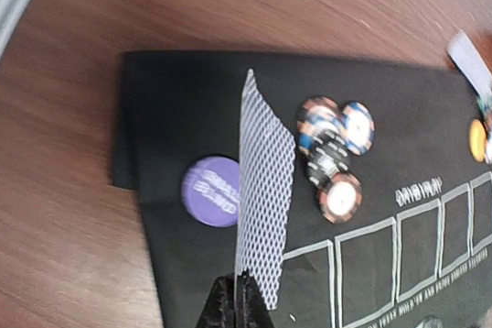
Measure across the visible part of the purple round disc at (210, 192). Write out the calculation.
Physical span ≈ 4.6 cm
Edges: (210, 157), (210, 225)
Span in the image = 225 - 157 = 68 px
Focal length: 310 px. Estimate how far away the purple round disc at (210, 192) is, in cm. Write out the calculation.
Depth = focal length · physical span / span in the image = 310 · 4.6 / 68 = 21.0 cm
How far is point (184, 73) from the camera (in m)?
0.199
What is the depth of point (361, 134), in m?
0.243
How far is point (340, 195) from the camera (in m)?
0.228
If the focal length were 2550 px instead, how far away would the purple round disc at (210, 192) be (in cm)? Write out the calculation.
Depth = focal length · physical span / span in the image = 2550 · 4.6 / 68 = 172.5 cm
